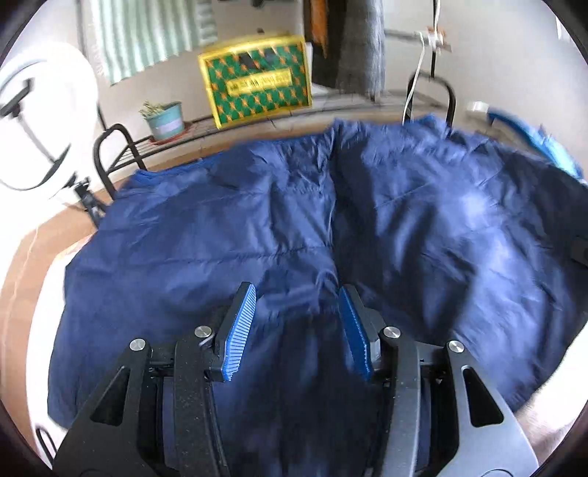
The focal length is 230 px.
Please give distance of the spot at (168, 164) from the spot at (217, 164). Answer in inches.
35.8 in

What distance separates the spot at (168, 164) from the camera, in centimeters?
96.8 cm

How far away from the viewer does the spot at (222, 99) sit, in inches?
23.2 in

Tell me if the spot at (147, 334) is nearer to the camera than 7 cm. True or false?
false

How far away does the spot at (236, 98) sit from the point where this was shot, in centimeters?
59.6 cm

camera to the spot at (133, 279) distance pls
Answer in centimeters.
16.7 cm

